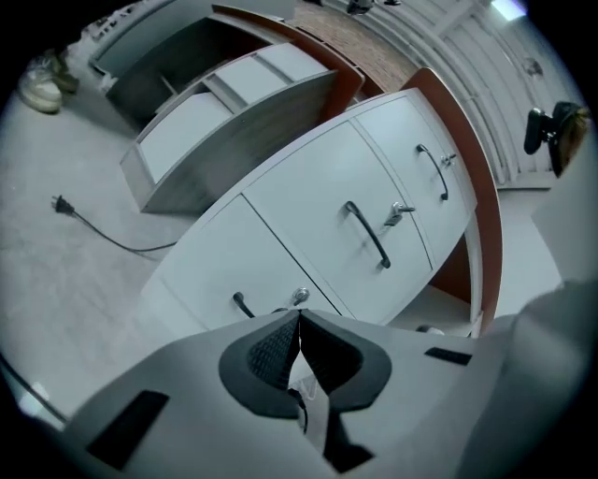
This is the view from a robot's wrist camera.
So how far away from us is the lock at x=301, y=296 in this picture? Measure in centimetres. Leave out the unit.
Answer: 18.9
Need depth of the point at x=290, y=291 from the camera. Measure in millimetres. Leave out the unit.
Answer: 187
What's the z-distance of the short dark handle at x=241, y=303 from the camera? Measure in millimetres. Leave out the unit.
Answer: 166
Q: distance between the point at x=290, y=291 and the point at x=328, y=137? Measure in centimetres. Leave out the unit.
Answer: 21.8
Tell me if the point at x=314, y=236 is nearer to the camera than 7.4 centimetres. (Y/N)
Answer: N.
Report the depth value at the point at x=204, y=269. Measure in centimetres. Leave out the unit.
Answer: 17.3
